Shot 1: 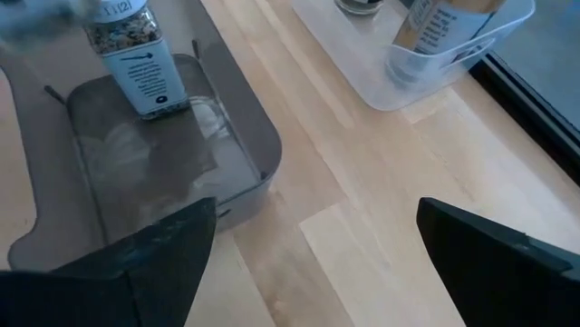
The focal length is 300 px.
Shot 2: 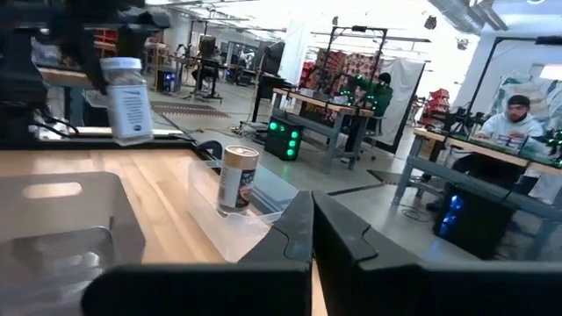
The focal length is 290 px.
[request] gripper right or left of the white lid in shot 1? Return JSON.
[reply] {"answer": "right"}
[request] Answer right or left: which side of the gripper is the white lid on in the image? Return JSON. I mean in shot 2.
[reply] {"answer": "left"}
